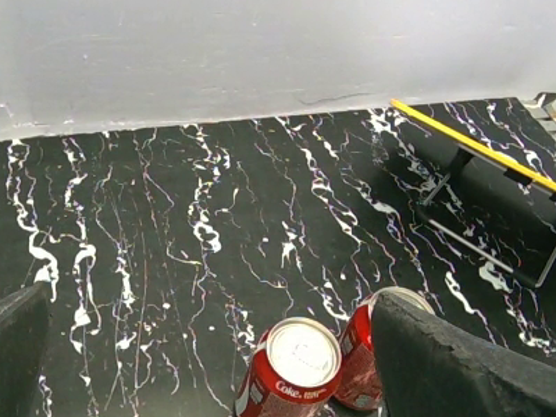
The red can located at (293, 374) is located 9.5 inches from the end effector's fingertips.
